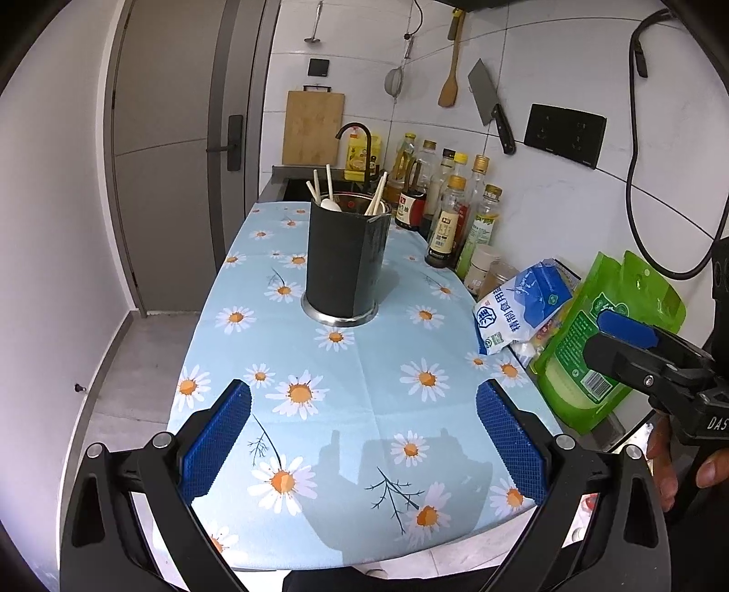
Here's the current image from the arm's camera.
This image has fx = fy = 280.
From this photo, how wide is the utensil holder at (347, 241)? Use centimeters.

Approximately 10.1 cm

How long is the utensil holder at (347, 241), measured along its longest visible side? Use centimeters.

Approximately 19.7 cm

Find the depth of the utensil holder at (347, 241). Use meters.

Approximately 0.332 m

